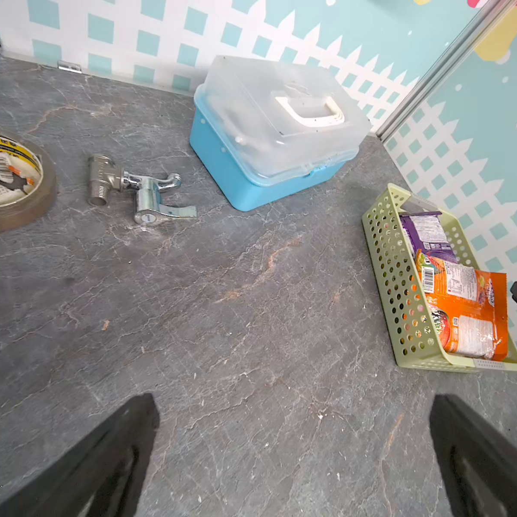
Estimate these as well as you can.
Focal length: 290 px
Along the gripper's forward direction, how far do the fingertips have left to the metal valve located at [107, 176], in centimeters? 25.3 cm
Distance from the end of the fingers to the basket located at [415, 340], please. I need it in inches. 14.1 in
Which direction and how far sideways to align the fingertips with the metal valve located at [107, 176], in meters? 0.196 m left
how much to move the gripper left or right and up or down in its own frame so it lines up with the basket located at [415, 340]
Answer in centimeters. 17.6 cm right, then 19.7 cm down
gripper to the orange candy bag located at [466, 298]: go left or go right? right
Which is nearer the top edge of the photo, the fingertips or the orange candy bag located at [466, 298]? the orange candy bag located at [466, 298]
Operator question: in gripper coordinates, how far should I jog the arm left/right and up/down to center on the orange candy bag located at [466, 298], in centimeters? 27.2 cm right, then 17.2 cm down
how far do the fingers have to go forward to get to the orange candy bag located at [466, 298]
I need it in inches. 11.8 in
